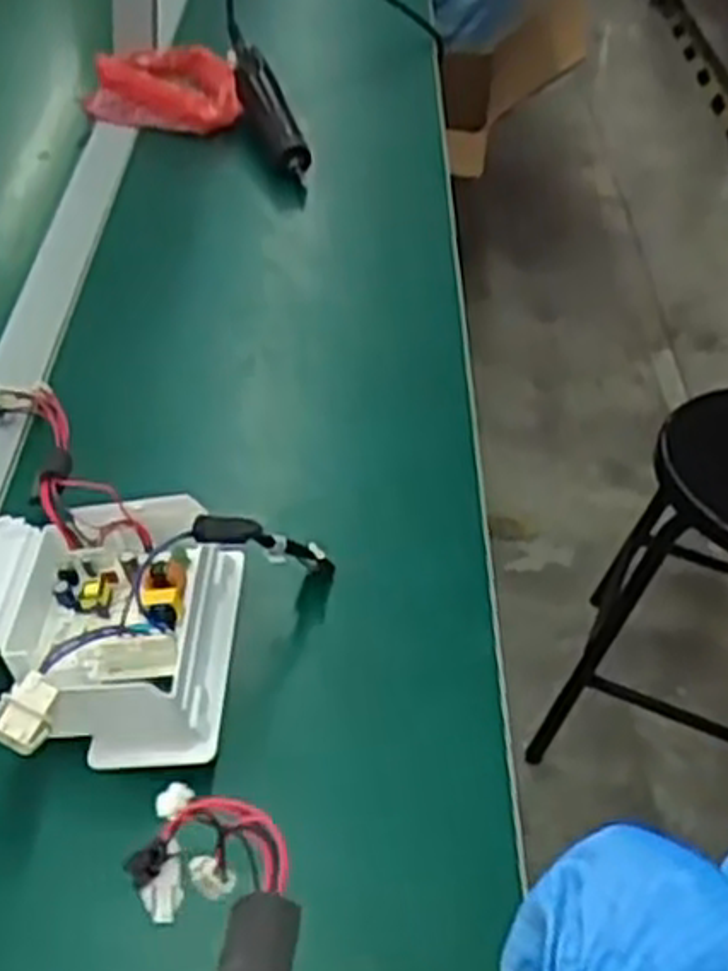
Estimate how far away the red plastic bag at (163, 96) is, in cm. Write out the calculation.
Opposite edges: (90, 96), (241, 114)
Real span ≈ 14.5 cm
Span in pixels = √((241 - 90)² + (114 - 96)²) = 152 px
Focal length ≈ 1170 px
Depth = focal length · real span / span in pixels = 1170 · 14.5 / 152 = 111.6 cm
